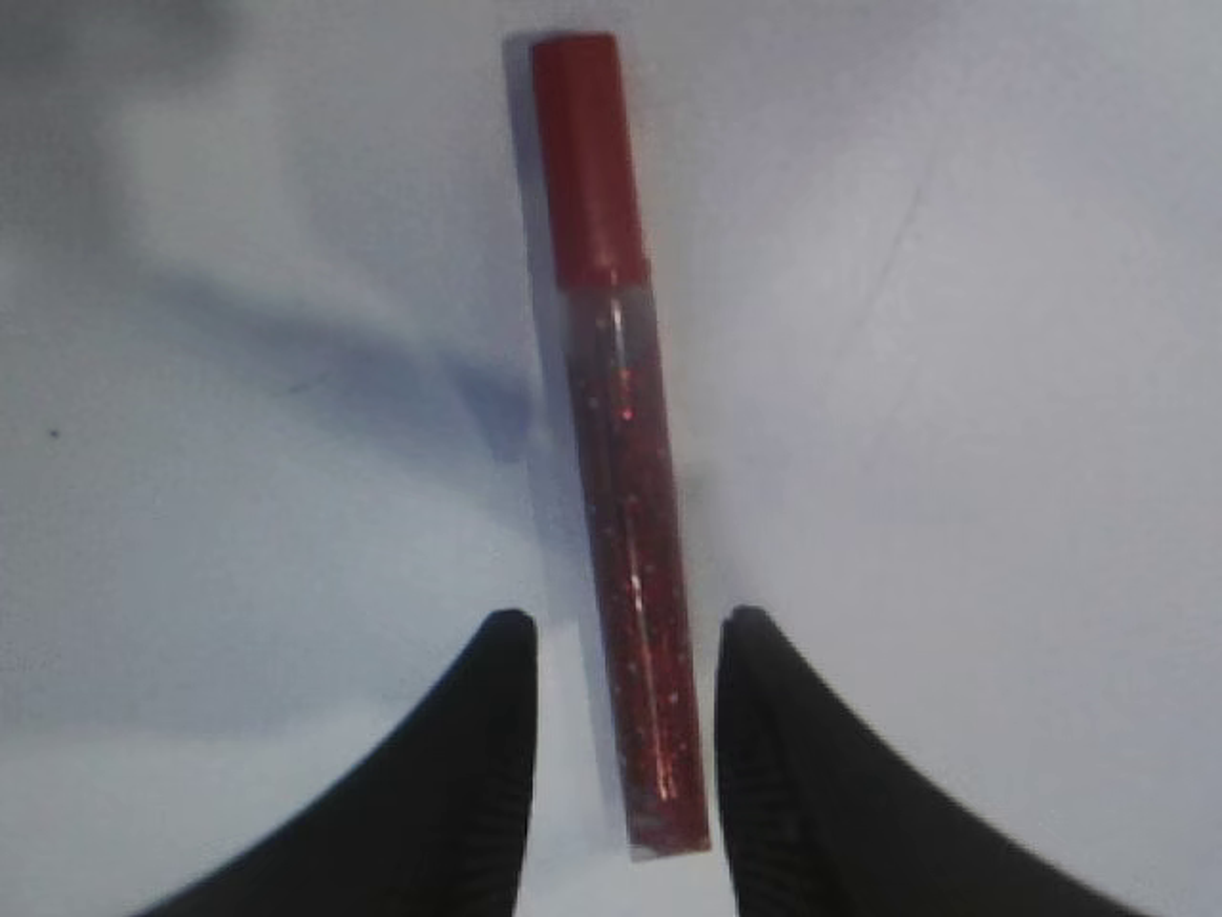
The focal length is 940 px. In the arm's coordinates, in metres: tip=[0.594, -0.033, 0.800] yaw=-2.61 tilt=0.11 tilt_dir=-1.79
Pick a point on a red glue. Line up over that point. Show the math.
Red glue: at (617, 440)
Going straight down, the gripper lands at: (615, 591)
Gap right in the image ≈ 0.000 m
Gap up in the image ≈ 0.024 m
Image right, in the arm's axes = (cos(yaw), sin(yaw)) = (cos(-2.61), sin(-2.61)) = (-0.862, -0.507)
Image up, in the arm's axes = (-sin(yaw), cos(yaw)) = (0.507, -0.862)
Move = gap right * image right + gap up * image up = 0.000 * (-0.862, -0.507) + 0.024 * (0.507, -0.862) = (0.012, -0.021) m
Target = tip + move = (0.594, -0.033) + (0.012, -0.021) = (0.606, -0.054) m
Distance to move = sqrt(0.012^2 + (-0.021)^2) = 0.024 m
Already lined up (within 0.02 m)? 0.024 >= 0.02, so no
